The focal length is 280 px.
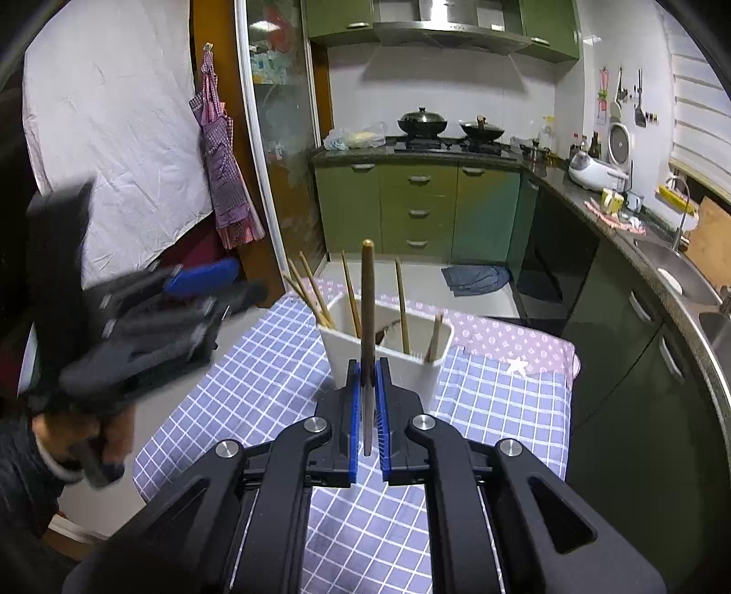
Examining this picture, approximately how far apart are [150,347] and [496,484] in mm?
141

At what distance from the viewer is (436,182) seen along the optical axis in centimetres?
153.0

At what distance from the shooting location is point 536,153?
1.373 meters

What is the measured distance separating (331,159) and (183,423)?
1.596m

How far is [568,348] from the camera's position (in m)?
0.437

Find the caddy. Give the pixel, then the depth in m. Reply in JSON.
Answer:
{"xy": [429, 370], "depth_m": 0.260}

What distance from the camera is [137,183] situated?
726mm

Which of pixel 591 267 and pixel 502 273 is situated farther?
pixel 502 273

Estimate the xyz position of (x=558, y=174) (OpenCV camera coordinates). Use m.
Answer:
(1.093, -0.715, 1.181)

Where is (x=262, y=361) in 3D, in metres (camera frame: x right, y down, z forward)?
(-0.179, 0.106, 0.472)

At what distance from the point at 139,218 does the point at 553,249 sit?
1.730m

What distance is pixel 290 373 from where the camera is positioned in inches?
17.64

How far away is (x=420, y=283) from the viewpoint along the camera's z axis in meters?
1.817

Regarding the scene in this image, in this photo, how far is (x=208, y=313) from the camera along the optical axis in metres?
0.137

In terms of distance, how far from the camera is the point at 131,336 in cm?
10.0

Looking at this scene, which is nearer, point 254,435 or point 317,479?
point 317,479

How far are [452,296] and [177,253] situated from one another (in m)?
1.577

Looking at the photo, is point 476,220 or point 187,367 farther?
point 476,220
